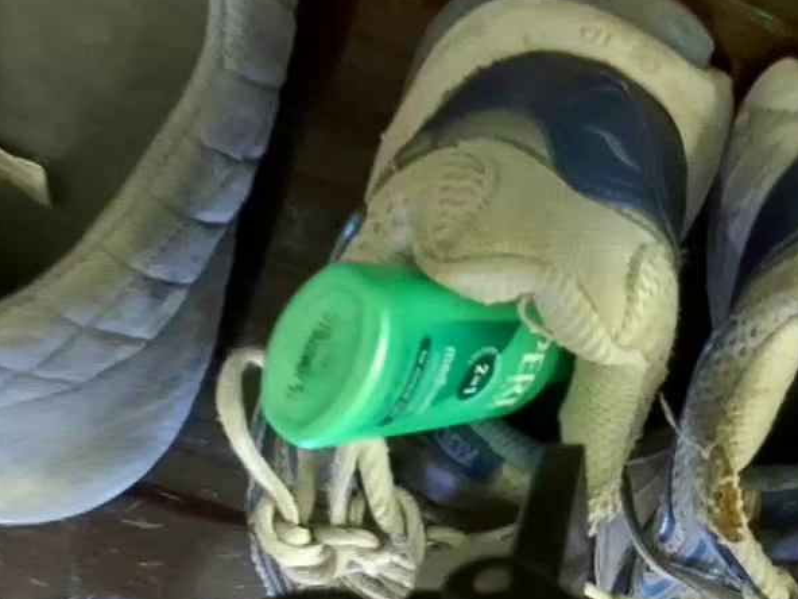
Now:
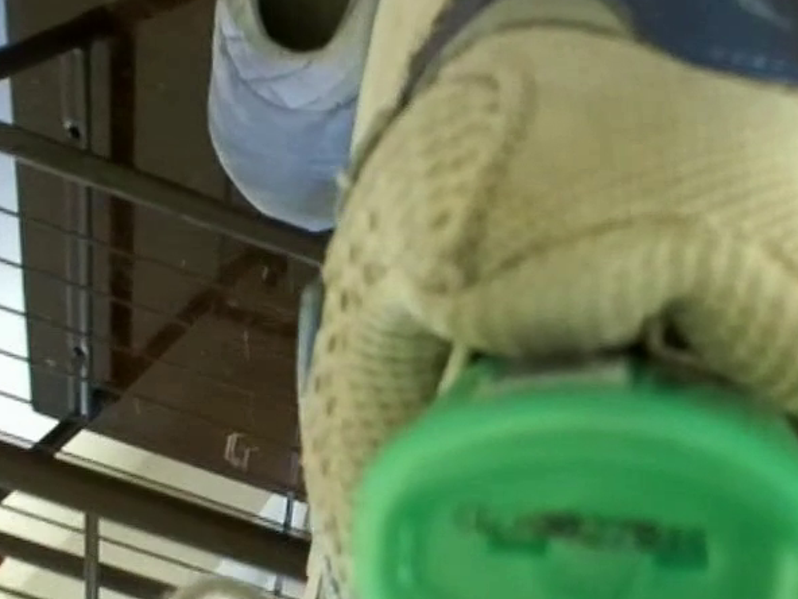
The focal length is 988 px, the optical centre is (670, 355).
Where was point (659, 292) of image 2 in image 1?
moved
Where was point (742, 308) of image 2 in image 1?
moved
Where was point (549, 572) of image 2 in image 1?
moved
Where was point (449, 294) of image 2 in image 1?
moved
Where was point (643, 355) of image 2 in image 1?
moved
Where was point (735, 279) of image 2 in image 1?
moved
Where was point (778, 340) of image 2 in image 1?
moved
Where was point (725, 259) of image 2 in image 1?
moved
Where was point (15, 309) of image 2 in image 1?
out of view
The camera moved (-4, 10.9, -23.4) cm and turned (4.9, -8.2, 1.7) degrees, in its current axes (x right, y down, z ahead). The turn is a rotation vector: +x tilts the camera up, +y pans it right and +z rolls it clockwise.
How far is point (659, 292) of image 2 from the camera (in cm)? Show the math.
Same point in image 1: it moved, so can't triangulate
Estimated depth ≈ 8.3 cm
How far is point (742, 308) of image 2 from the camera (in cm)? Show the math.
Same point in image 1: it moved, so can't triangulate
Estimated depth ≈ 8.4 cm
